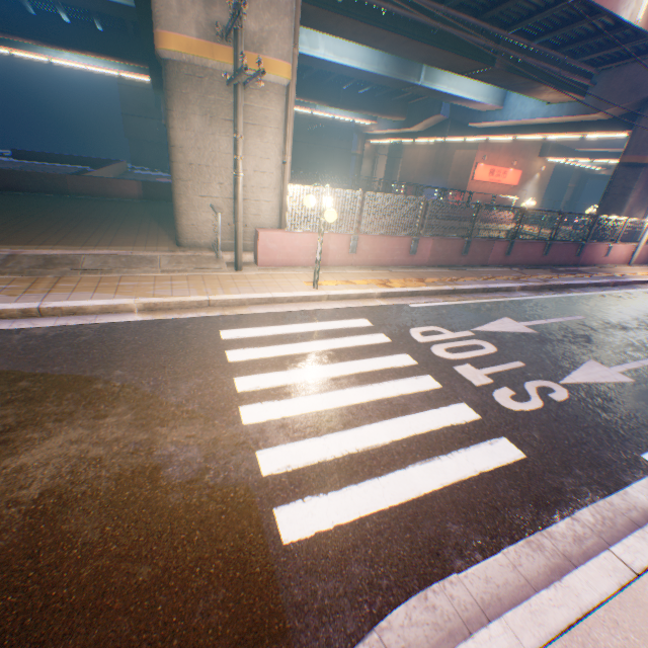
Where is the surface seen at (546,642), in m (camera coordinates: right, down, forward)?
(1.53, 2.19, 2.23)

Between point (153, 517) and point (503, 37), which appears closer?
point (153, 517)

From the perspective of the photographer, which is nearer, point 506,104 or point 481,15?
point 481,15

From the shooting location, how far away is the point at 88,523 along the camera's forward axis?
2.78 metres

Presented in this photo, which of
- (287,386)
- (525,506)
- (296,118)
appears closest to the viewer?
(525,506)

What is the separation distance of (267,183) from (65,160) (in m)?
33.4

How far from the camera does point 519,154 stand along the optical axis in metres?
34.4

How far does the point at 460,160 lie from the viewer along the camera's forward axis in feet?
111

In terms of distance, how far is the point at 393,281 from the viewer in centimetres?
945

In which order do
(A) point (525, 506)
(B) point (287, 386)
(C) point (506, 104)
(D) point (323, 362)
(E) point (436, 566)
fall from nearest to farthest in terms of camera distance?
(E) point (436, 566), (A) point (525, 506), (B) point (287, 386), (D) point (323, 362), (C) point (506, 104)

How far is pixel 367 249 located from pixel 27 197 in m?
14.7

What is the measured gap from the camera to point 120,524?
2799mm

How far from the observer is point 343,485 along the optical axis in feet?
11.2

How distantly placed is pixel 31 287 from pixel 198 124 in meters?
5.47

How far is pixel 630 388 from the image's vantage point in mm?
5906

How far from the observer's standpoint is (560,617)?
7.79 feet

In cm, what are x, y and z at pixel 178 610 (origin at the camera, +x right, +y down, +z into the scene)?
(-104, 205, 233)

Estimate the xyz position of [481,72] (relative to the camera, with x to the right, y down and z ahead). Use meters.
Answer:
(7.74, -12.36, 15.92)

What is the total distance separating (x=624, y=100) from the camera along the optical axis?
16.5m

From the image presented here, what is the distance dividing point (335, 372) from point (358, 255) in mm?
5830

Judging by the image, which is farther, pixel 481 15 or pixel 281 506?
pixel 481 15

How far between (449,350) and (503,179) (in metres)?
36.7

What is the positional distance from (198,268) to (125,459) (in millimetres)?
5801
